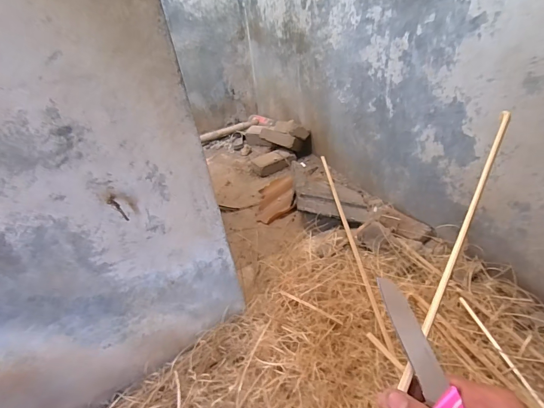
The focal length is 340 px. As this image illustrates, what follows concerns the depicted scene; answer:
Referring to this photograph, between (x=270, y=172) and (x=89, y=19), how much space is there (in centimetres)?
117.9

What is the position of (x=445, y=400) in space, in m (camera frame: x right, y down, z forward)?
(0.124, 0.140, 0.244)

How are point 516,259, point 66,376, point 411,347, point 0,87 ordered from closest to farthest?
point 411,347 < point 0,87 < point 66,376 < point 516,259

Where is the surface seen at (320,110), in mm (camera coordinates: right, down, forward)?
(221, -427, 1560)

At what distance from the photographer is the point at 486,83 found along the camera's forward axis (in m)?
0.848

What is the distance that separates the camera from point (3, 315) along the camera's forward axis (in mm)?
649

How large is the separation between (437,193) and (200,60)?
4.485 ft

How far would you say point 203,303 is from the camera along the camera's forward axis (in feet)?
2.890

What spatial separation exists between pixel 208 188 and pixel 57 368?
534 millimetres

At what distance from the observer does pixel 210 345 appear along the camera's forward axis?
0.912 m

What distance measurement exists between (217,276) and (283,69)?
1.221 meters

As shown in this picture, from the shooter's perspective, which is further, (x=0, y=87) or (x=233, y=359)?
(x=233, y=359)

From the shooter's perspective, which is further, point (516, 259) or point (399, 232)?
point (399, 232)

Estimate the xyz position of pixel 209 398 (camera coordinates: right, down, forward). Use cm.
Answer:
(-14.9, 47.0, 83.8)

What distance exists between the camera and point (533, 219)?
84.9 centimetres

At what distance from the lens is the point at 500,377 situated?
0.770m

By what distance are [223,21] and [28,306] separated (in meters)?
1.669

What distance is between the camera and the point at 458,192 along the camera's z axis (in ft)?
3.371

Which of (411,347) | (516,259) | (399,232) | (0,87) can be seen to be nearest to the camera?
(411,347)

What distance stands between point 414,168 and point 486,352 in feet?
1.969

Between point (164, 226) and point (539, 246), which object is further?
point (539, 246)

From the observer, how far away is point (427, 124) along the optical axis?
1059mm

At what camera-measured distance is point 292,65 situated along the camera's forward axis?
1.634 meters
